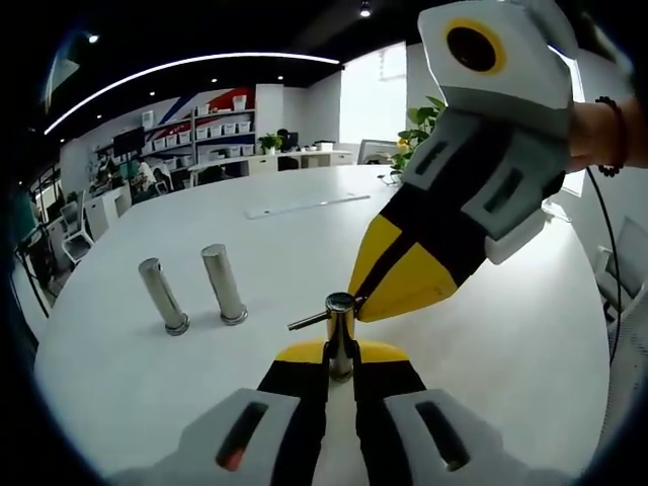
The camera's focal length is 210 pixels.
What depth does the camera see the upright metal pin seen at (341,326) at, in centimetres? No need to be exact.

about 10 centimetres

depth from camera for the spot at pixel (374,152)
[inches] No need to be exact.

about 78 inches

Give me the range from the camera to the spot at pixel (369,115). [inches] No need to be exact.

about 128 inches

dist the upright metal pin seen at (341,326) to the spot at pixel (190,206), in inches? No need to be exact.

about 23 inches

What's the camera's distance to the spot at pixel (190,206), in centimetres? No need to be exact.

about 48 centimetres

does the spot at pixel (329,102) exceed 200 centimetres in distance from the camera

yes

